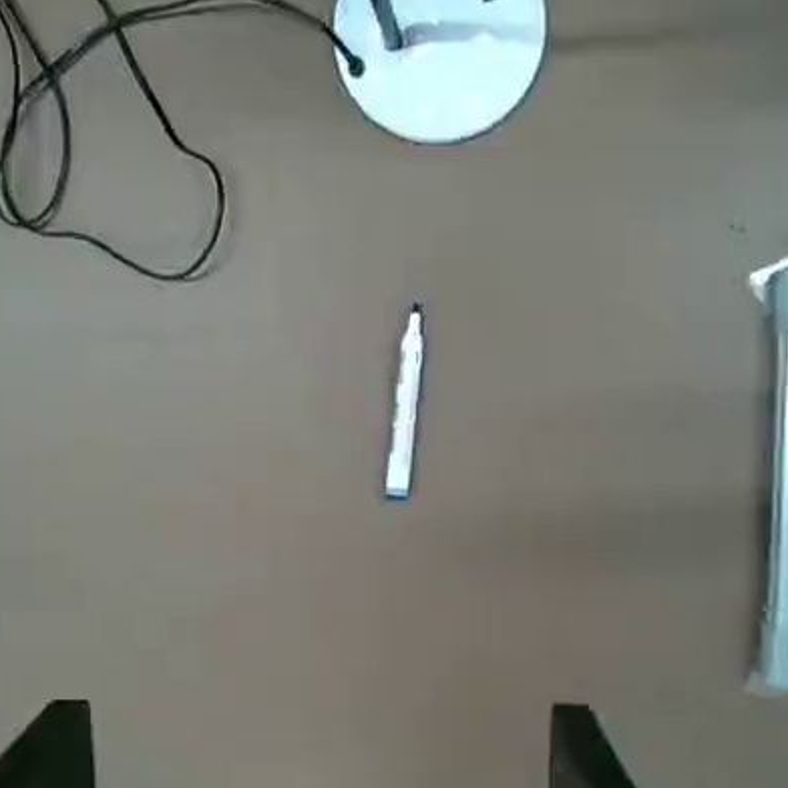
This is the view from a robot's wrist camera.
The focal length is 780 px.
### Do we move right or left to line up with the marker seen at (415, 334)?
right

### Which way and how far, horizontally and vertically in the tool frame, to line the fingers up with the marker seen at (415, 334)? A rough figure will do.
right 3 cm; up 9 cm

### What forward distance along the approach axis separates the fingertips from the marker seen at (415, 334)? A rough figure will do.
41 cm

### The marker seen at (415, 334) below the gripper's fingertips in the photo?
no

